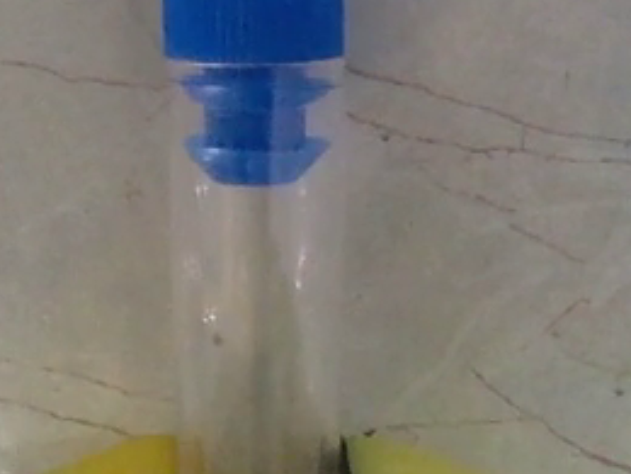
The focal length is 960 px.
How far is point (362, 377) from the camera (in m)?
0.092
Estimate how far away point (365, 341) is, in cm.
9.2
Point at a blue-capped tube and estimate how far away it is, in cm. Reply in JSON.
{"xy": [253, 1], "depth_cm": 7.9}
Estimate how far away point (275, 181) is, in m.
0.087
